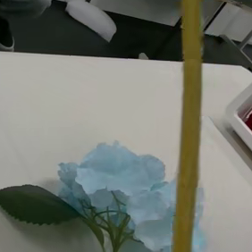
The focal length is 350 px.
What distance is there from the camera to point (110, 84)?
593mm

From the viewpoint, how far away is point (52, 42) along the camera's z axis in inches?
84.63

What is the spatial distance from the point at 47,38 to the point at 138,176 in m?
2.00

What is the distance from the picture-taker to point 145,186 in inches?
12.42

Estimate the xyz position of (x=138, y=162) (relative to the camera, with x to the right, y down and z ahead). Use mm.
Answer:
(12, 34, 329)

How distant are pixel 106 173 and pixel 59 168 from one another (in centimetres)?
10.8

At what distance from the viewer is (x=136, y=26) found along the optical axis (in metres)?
3.09

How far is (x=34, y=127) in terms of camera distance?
16.93 inches

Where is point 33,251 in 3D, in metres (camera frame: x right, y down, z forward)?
(-0.083, 0.113, 0.321)

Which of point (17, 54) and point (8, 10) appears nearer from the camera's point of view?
point (17, 54)

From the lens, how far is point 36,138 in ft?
1.38

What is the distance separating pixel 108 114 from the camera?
1.736 feet

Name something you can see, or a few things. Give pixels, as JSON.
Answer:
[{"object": "stem", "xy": [187, 98]}]

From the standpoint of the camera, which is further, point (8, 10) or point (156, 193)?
point (8, 10)

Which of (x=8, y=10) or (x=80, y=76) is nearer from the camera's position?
(x=80, y=76)

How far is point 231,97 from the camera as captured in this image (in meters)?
0.85

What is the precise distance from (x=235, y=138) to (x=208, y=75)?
232mm

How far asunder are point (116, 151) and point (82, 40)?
2161 mm
